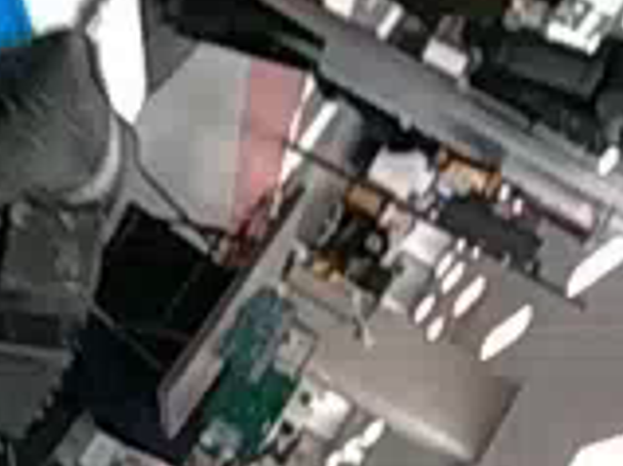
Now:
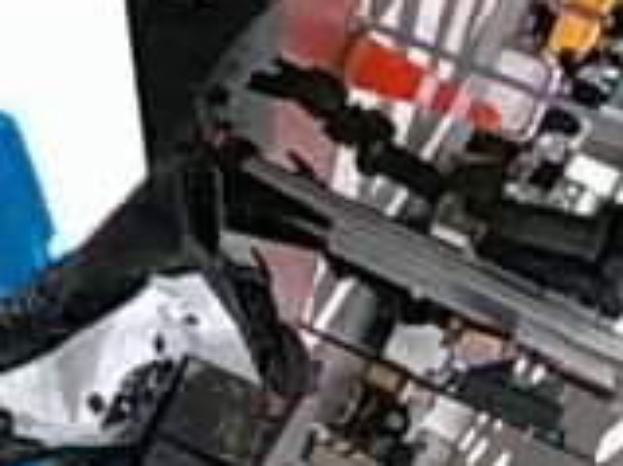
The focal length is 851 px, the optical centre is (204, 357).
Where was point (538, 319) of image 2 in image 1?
[523, 154]
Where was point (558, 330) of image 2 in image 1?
[542, 167]
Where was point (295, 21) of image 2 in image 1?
out of view
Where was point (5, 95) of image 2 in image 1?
out of view
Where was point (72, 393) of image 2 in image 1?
moved
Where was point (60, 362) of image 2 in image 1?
moved
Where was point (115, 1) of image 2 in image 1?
out of view
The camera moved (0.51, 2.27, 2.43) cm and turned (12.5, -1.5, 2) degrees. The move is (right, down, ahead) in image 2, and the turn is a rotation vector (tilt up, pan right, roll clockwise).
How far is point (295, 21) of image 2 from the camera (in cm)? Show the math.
Same point in image 1: out of view, so can't triangulate
Estimated depth ≈ 313.1 cm
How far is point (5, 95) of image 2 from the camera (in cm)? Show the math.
Same point in image 1: out of view, so can't triangulate
Estimated depth ≈ 50.6 cm
